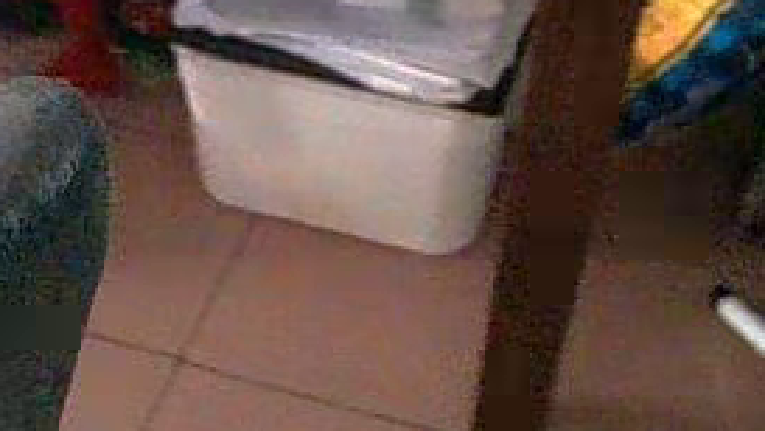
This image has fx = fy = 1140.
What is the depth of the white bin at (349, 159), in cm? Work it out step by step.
Actual span ≈ 30.0 cm
Edge pixels: (193, 126), (489, 190)
Span in the image = √((489 - 193)² + (190 - 126)²) = 303 px
Distance from the camera = focal length × actual span / span in the image = 1140 × 30.0 / 303 = 112.9 cm
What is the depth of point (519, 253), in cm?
82.7
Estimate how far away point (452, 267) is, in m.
1.160
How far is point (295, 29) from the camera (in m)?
1.017
